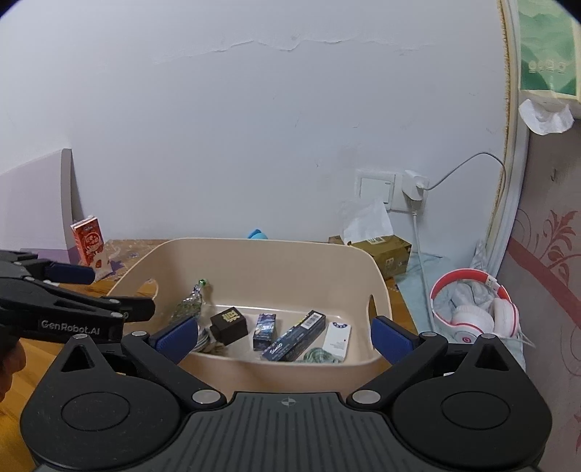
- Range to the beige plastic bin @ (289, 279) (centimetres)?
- 38.7 centimetres.
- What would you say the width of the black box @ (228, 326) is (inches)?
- 1.9 inches.
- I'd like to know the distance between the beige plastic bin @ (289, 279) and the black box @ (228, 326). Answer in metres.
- 0.109 metres.
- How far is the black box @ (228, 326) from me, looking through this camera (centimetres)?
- 34.0 centimetres.
